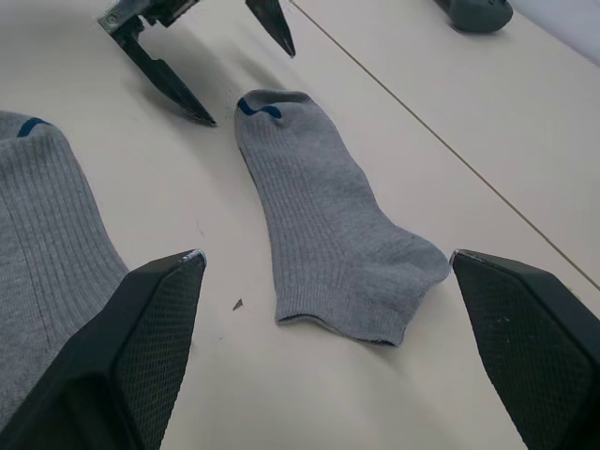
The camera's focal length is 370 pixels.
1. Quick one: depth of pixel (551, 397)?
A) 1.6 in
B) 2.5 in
B) 2.5 in
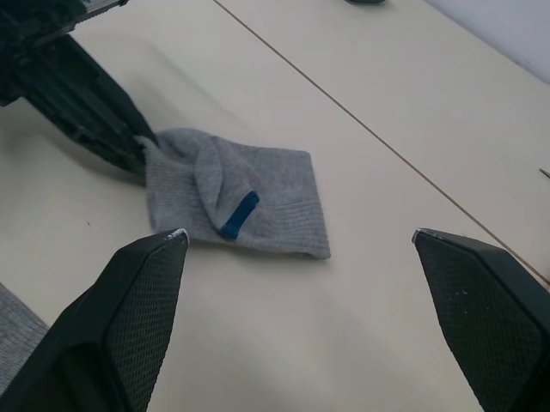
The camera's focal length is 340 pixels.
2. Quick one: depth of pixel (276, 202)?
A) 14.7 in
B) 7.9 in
B) 7.9 in
